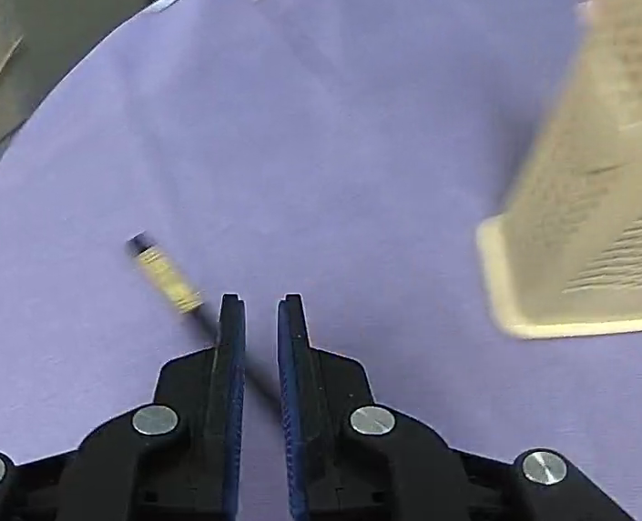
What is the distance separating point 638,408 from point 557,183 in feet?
0.39

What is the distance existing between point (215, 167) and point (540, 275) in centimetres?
15.0

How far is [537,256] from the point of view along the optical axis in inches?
8.21

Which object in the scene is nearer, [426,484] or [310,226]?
[426,484]

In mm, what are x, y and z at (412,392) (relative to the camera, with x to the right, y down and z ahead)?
(36, 52, 214)

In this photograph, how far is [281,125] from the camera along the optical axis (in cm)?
27.2

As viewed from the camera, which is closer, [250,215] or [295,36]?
[250,215]

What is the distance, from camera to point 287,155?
0.865 ft

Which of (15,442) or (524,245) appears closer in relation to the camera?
(15,442)

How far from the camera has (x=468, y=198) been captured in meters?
0.27

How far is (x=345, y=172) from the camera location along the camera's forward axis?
10.38 inches

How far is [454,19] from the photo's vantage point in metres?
0.34

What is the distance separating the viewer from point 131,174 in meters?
0.24

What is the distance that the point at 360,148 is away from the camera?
27.3 cm

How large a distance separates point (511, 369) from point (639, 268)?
67 millimetres

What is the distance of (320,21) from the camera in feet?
1.05

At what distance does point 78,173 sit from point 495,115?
0.23m

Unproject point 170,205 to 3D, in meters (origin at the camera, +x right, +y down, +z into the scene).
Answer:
(-0.066, -0.024, 0.238)

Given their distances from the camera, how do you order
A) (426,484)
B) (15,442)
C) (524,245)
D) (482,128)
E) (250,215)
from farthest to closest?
(482,128) > (250,215) > (524,245) > (15,442) > (426,484)

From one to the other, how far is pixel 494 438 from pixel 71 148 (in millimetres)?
228

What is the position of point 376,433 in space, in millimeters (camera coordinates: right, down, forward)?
(9, 26, 82)

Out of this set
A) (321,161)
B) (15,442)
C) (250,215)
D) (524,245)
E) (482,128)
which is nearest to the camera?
(15,442)

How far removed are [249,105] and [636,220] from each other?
0.636 ft
